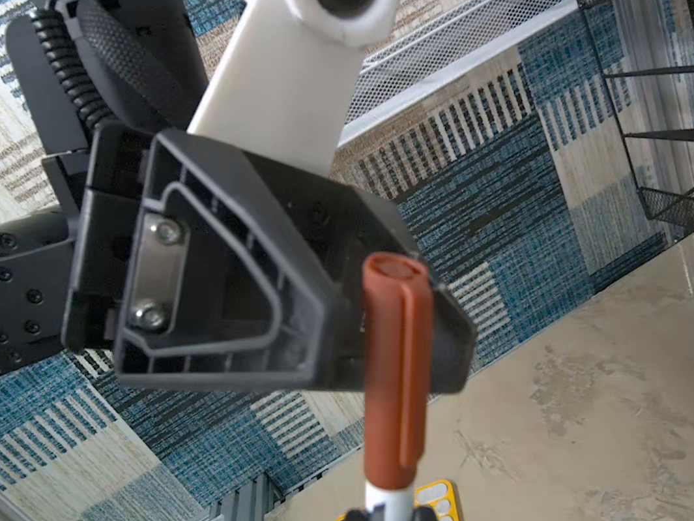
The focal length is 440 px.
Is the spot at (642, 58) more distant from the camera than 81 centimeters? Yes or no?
No
